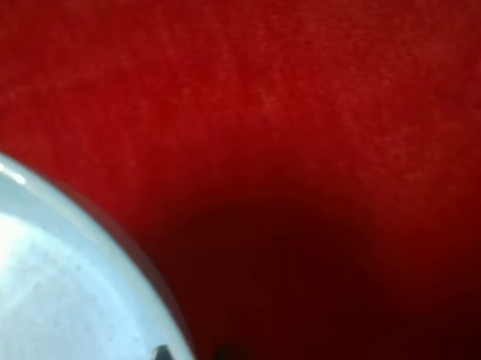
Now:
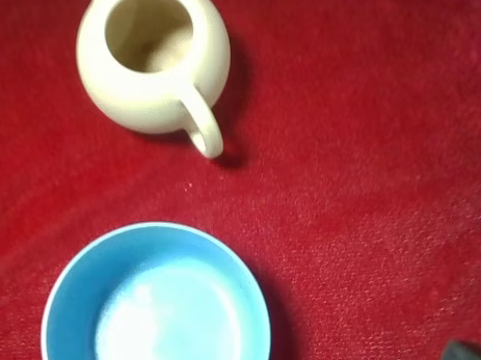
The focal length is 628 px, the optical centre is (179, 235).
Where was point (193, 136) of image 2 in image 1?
out of view
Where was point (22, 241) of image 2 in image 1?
out of view
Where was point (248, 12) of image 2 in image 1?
out of view
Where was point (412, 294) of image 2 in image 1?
[453, 69]
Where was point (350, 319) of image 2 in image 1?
[360, 115]
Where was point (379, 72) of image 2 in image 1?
out of view
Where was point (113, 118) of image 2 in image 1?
out of view
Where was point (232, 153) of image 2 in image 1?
out of view
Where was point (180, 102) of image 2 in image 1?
out of view
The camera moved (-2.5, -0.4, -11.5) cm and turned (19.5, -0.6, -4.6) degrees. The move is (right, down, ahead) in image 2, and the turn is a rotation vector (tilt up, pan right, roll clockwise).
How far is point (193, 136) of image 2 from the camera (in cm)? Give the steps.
In image 1: out of view, so can't triangulate
Depth by eye ≈ 37.8 cm
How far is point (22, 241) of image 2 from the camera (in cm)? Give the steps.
In image 1: out of view, so can't triangulate
Depth by eye ≈ 38.5 cm
